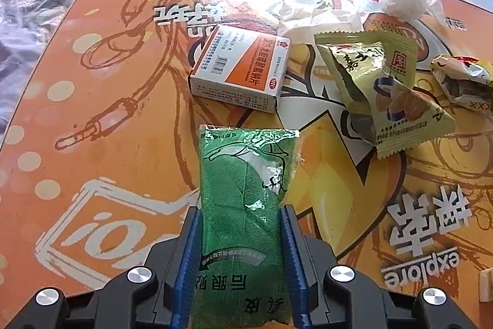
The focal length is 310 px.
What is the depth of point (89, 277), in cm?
12.4
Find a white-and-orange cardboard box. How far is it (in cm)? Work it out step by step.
Position in the image: (241, 65)
Edge pixels: (199, 57), (283, 76)
Size in the image = sqrt((283 - 199)^2 + (76 - 57)^2) = 86 px
Physical size ≈ 4.9 cm
Distance from the camera = focal length * physical size / size in the image = 310 * 4.9 / 86 = 17.7 cm
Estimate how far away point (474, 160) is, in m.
0.171
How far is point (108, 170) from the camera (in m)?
0.153
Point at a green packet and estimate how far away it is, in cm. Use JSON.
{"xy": [247, 168], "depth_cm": 12.6}
